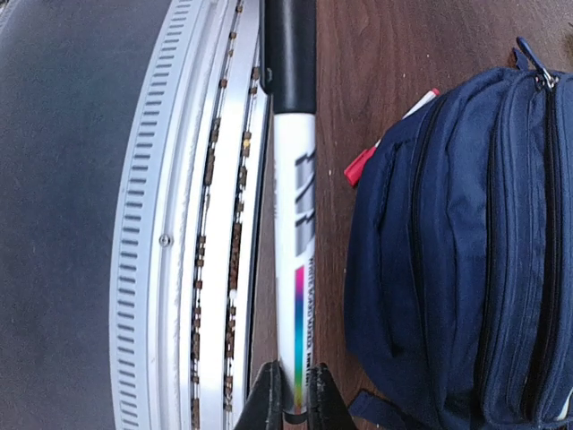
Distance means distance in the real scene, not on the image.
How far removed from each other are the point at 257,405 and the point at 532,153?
18.0 cm

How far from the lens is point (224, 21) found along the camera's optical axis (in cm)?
28.0

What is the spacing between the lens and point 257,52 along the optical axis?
0.277 metres

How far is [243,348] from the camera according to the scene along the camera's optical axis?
0.237 metres

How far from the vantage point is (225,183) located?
0.841 feet

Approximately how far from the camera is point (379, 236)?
7.44 inches

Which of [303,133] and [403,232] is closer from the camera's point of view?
[303,133]

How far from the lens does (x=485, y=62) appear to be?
0.289m

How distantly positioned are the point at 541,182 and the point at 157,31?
0.372m

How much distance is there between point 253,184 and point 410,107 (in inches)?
6.75

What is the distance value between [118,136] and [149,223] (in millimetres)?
94

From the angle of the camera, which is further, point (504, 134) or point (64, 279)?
point (64, 279)

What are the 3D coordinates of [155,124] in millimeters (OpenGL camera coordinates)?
(-127, 83, -258)

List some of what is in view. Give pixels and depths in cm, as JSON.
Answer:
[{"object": "white marker", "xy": [295, 269], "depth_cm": 7.6}]

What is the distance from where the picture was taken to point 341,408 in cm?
6.5

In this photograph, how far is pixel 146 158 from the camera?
25.3 cm

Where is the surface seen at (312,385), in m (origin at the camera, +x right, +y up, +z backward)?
(0.006, -0.050, -0.078)

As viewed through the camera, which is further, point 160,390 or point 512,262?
point 160,390
